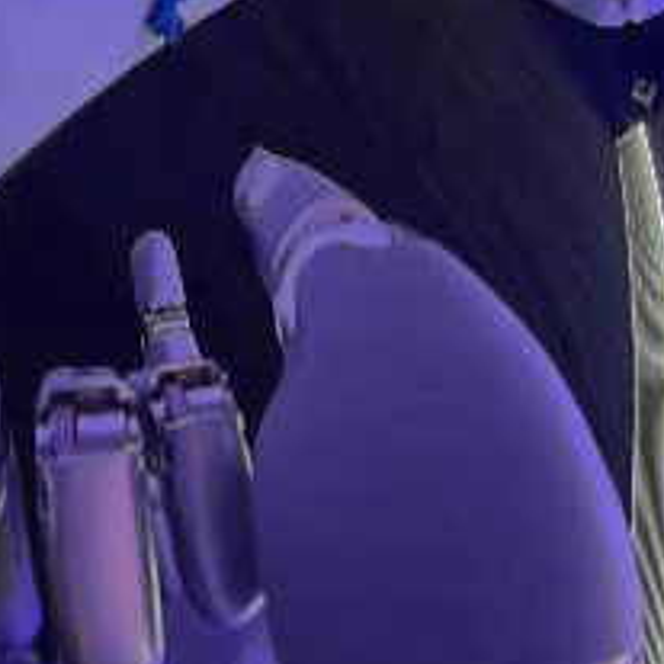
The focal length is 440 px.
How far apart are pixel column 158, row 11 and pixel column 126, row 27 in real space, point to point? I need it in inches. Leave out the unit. 1
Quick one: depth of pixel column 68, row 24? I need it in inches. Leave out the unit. 7
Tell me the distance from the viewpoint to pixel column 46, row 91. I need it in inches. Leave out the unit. 7
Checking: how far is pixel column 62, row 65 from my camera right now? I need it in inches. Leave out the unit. 7
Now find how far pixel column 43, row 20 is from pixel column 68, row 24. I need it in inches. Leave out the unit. 1
